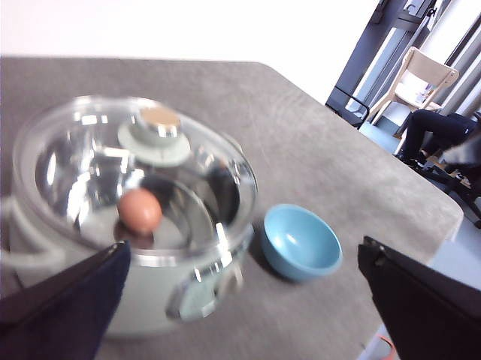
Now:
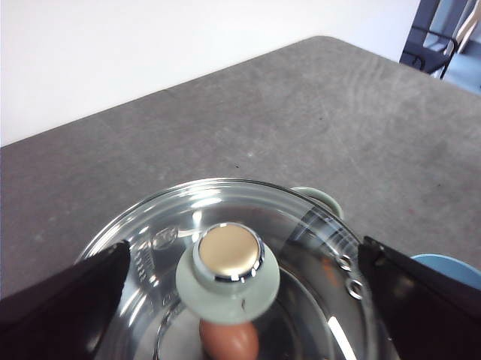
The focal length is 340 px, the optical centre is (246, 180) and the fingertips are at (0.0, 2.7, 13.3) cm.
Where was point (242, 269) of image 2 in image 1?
[166, 126]
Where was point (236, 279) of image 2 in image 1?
[161, 134]
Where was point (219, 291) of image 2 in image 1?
[148, 141]
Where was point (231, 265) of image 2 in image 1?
[160, 123]
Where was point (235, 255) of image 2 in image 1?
[163, 121]
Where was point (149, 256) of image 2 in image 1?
[98, 129]
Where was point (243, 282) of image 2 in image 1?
[165, 136]
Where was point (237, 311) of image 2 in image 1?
[157, 157]
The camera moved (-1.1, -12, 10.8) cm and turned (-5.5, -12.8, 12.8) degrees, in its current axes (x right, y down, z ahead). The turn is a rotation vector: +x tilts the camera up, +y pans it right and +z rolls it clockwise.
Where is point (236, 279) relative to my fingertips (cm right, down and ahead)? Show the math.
Same point in image 1: (161, 134)
Lens distortion: small
With the camera's turn undone = (161, 134) rotated by (5.5, 12.8, -12.8) degrees = (226, 114)
Shift in y = 114 - 279 = -165 px
Pixels from centre = 114 - 180 = -66 px
Depth = (focal length · move down - pixels from centre · move ahead) / shift = (340 · (-12) - (-66) · 10.8) / (-165) = (-4080 - (-712.8)) / (-165) = -3367.2 / (-165) = 20.4 cm
Right of the camera = (x - centre x) · depth / focal length = (236 - 246) · 20.4 / 340 = -0.6 cm
Down from the camera = (y - centre y) · depth / focal length = (279 - 180) · 20.4 / 340 = 5.9 cm
From the fingertips = (right, down, depth) - fingertips = (-0.6, 5.9, 20.4) - (0.0, 2.7, 13.3) = (-0.6, 3.2, 7.1) cm
Is that point where the fingertips would close? no
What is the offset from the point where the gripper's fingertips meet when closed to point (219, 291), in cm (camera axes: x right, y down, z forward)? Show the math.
Same point in image 1: (148, 141)
Lens distortion: small
With the camera's turn undone = (148, 141) rotated by (5.5, 12.8, -12.8) degrees = (216, 124)
Shift in y = 124 - 291 = -167 px
Pixels from centre = 124 - 180 = -56 px
Depth = (focal length · move down - pixels from centre · move ahead) / shift = (340 · (-12) - (-56) · 10.8) / (-167) = (-4080 - (-604.8)) / (-167) = -3475.2 / (-167) = 20.8 cm
Right of the camera = (x - centre x) · depth / focal length = (219 - 246) · 20.8 / 340 = -1.7 cm
Down from the camera = (y - centre y) · depth / focal length = (291 - 180) · 20.8 / 340 = 6.8 cm
From the fingertips = (right, down, depth) - fingertips = (-1.7, 6.8, 20.8) - (0.0, 2.7, 13.3) = (-1.7, 4.1, 7.5) cm
Is that point where the fingertips would close? no
